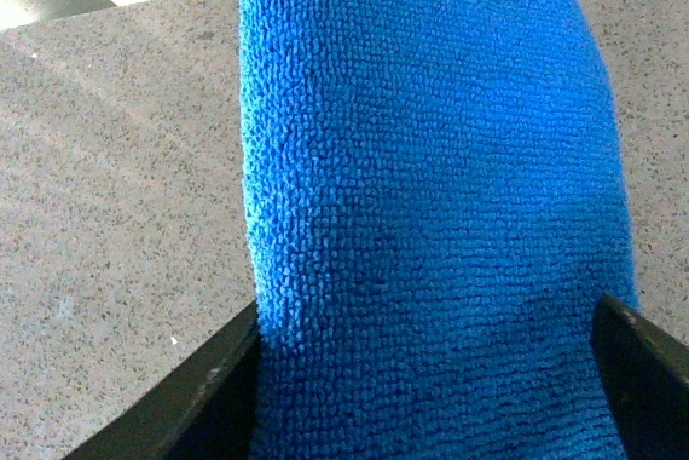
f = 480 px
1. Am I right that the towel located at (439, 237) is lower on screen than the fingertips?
No
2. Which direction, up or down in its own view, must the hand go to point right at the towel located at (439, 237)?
Up
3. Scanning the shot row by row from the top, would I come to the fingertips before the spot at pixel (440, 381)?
Yes
